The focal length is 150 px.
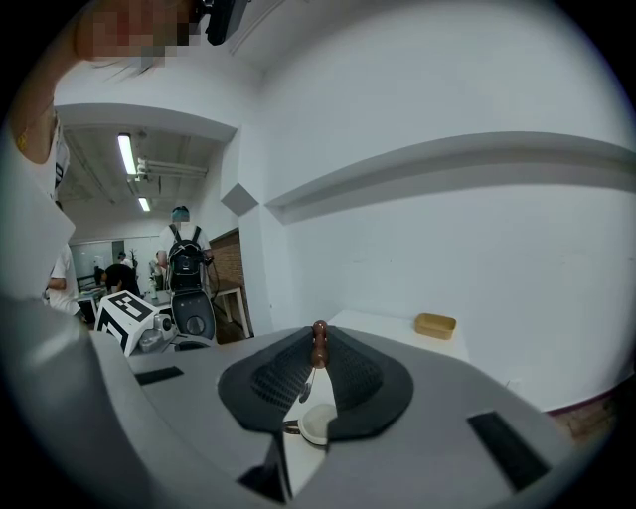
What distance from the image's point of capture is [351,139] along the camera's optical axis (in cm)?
57.8

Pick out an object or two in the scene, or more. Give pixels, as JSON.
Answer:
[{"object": "cup", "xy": [319, 424]}, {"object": "backpack", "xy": [183, 263]}]

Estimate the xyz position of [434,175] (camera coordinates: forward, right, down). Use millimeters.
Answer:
(519, 507, -339)

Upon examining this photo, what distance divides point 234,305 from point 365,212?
2297mm

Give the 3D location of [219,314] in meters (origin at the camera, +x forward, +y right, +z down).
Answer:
(2.517, -1.999, 1.240)

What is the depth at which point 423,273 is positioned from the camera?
588mm

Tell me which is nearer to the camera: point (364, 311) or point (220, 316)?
point (364, 311)

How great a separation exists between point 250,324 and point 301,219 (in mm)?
1642

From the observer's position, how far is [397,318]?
2.157 ft

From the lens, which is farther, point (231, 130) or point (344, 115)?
point (231, 130)

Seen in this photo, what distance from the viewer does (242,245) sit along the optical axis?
4.027ft

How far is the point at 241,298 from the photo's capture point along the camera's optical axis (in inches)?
70.94

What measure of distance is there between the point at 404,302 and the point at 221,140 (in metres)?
1.836

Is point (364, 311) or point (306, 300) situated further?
point (306, 300)

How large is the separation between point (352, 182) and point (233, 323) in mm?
2681

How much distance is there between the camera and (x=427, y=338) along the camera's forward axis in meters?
0.461

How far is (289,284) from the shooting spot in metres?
1.159

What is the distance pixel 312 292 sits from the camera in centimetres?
101.5
